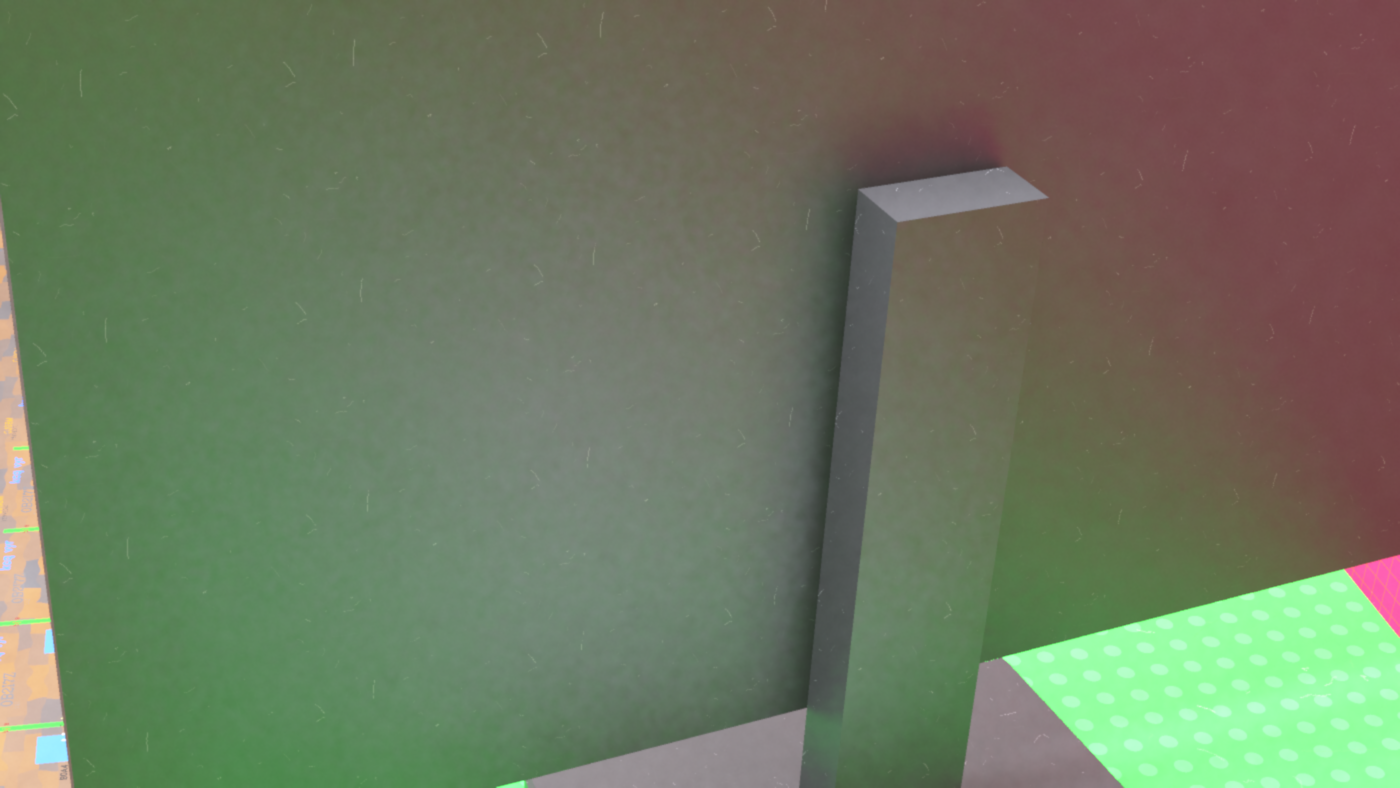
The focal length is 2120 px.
Operator: When you look at this photo, can you tell me which of the two, the point at (561,274) or the point at (837,779), is positioned farther away from the camera that took it?
Robot: the point at (837,779)
Operator: Answer this for the image: the point at (1344,545) closer to the camera than the point at (631,11)? True or false?
Robot: false
Operator: In this picture, how far from the camera is the point at (997,779)?
Robot: approximately 33.1 inches
Operator: In this image, which is closer: the point at (869,339) or the point at (1152,554)?
Robot: the point at (869,339)
Operator: Report the point-to-point distance between the point at (837,779) and the point at (1152,554).
Robot: approximately 6.1 inches
Operator: What's the distance between the point at (631,11) and the point at (1344,545)?
Robot: approximately 16.5 inches
